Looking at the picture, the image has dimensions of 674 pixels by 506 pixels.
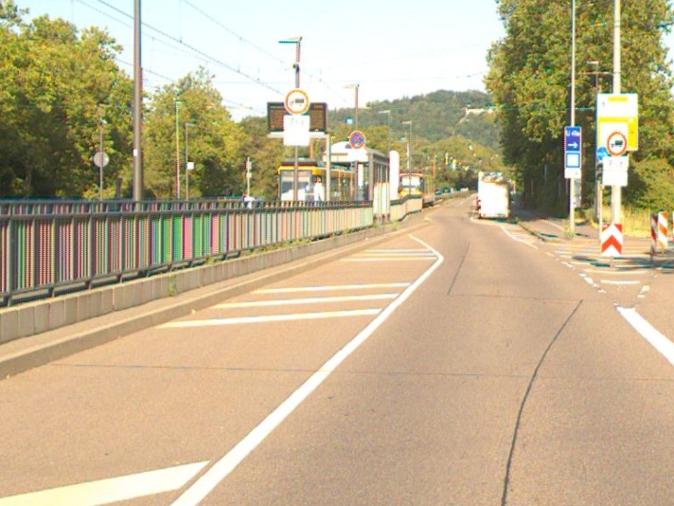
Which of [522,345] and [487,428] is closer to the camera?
[487,428]

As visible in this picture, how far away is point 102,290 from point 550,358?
5.72 m

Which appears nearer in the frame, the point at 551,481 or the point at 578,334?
the point at 551,481

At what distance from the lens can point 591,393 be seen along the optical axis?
1261 cm

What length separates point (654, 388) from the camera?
509 inches

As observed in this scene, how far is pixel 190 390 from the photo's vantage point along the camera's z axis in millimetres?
12535

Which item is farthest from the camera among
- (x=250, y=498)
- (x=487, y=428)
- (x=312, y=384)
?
(x=312, y=384)

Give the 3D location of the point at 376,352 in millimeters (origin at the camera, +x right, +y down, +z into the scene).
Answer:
(411, 978, 16000)

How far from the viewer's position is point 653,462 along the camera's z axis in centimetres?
914

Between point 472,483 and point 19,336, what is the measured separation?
24.3ft

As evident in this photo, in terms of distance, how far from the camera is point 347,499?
317 inches

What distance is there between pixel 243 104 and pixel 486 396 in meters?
24.9

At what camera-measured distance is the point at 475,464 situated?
910 centimetres

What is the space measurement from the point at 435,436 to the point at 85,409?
2787 millimetres

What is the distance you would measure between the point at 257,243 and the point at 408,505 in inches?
848

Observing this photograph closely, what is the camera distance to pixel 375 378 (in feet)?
44.2

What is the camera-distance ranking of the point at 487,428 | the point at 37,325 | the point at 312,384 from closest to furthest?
the point at 487,428 < the point at 312,384 < the point at 37,325

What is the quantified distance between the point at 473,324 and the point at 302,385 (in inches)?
272

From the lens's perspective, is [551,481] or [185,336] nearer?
[551,481]

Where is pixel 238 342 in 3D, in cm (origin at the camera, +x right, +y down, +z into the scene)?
(-105, 92, 1680)

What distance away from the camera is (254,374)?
44.8 ft

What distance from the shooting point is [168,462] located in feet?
30.3

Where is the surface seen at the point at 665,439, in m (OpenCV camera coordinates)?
(2.18, 1.18, 10.04)
